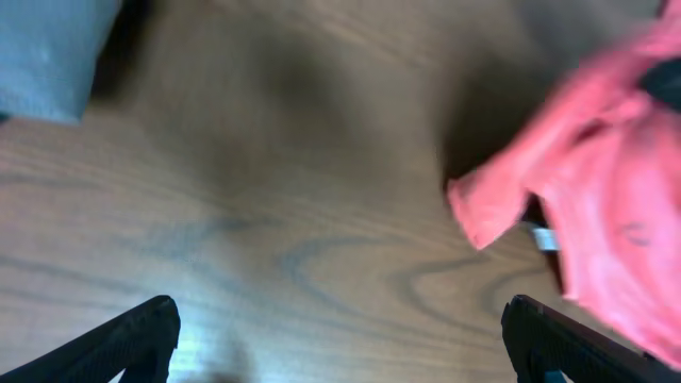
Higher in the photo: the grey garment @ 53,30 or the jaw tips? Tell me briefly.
The grey garment @ 53,30 is higher in the photo.
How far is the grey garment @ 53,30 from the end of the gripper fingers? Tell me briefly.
My estimate: 22.2 centimetres.
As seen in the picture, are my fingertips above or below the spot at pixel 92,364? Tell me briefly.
The fingertips appear above the spot at pixel 92,364 in the picture.
